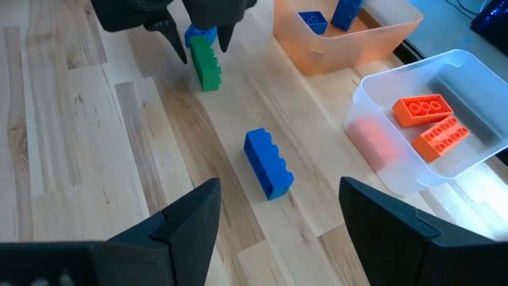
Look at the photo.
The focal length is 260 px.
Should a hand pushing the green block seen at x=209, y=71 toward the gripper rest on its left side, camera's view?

yes

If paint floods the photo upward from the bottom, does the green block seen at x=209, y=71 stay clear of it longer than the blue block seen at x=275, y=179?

yes

